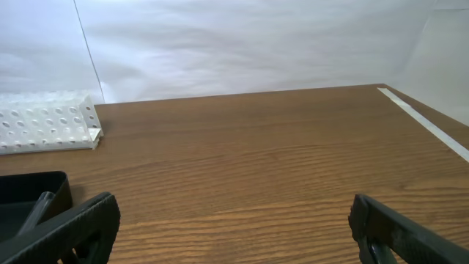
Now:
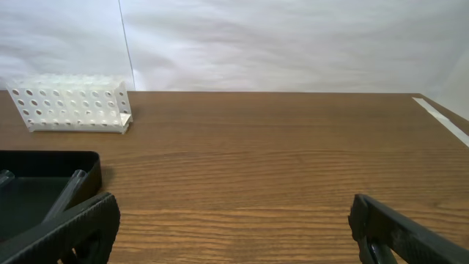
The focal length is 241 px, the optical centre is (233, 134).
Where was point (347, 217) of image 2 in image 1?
[322, 209]
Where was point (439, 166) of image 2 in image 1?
[403, 150]
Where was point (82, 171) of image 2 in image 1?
[49, 193]
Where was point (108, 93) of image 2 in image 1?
[73, 109]
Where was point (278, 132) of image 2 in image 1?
[252, 132]
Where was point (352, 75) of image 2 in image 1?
[320, 71]
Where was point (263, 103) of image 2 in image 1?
[236, 105]
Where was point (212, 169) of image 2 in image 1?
[187, 176]
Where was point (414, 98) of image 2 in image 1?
[379, 88]
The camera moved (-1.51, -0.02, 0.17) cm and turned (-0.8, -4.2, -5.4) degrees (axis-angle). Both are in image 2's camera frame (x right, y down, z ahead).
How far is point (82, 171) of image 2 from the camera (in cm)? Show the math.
Same point in image 1: (49, 193)
Lens distortion: small
Corrected for the turn = (49, 193) rotated by (0.8, 4.2, 5.4) degrees = (72, 171)
Parallax in x = 72 - 82 = -10 px
Pixels from centre = 72 - 233 = -161 px
Depth = (focal length · move right - pixels from centre · move ahead) / parallax = (241 · (-1.51) - (-161) · 0.17) / (-10) = (-363.91 - (-27.37)) / (-10) = -336.54 / (-10) = 33.7 cm
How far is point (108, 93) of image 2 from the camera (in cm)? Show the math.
Same point in image 1: (73, 109)
Lens distortion: small
Corrected for the turn = (73, 109) rotated by (0.8, 4.2, 5.4) degrees = (100, 93)
Parallax in x = 100 - 108 = -8 px, too small to triangulate
Estimated depth ≈ 42.1 cm
